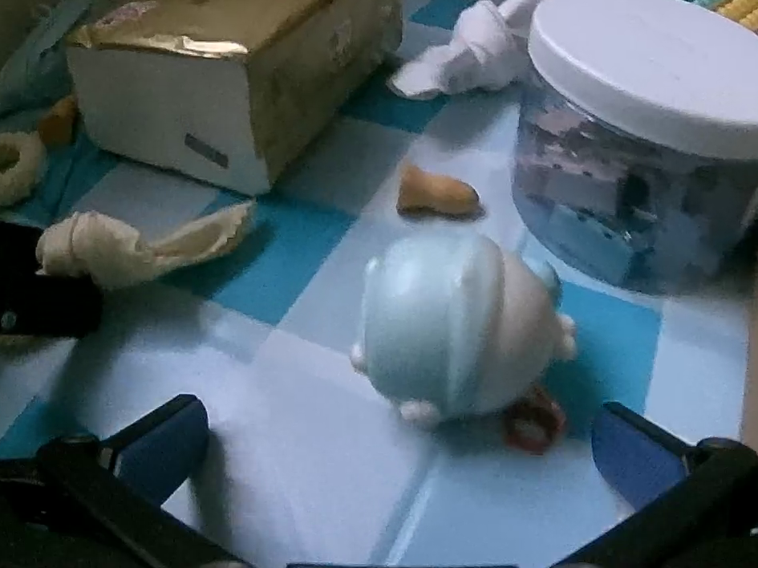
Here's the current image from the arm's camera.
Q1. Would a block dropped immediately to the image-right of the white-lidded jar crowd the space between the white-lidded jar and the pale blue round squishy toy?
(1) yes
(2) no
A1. 2

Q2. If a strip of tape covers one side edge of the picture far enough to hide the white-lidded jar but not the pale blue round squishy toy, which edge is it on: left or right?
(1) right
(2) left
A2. 1

